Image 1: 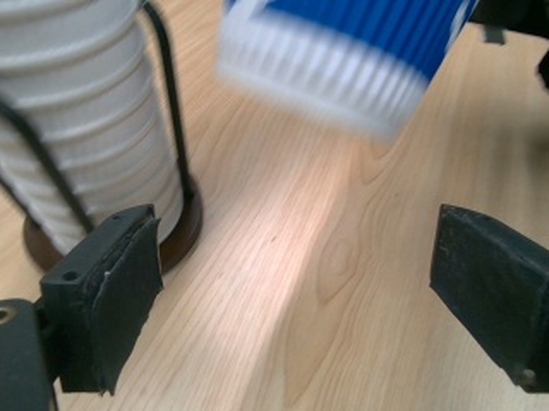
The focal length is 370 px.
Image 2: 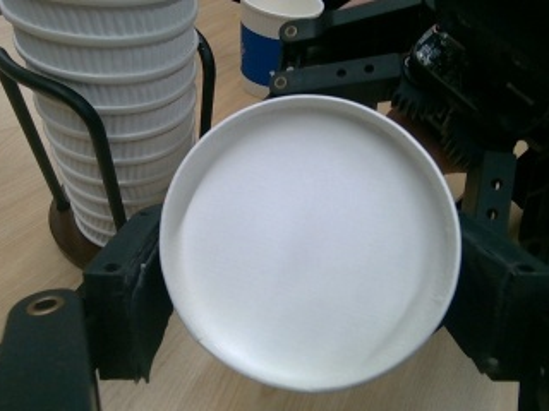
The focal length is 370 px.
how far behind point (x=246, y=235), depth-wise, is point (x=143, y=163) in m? 0.105 m
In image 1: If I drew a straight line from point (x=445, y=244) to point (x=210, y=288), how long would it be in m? 0.144 m
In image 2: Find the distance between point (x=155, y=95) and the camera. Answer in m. 0.160 m
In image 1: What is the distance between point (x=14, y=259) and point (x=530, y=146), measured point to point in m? 0.375 m
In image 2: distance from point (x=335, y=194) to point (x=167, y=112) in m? 0.121 m
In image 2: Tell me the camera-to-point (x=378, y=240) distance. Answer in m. 0.075 m
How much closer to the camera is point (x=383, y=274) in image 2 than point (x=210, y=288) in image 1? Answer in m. 0.136 m
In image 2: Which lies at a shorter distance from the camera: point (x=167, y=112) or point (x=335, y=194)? point (x=335, y=194)
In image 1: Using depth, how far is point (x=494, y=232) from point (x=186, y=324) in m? 0.159 m
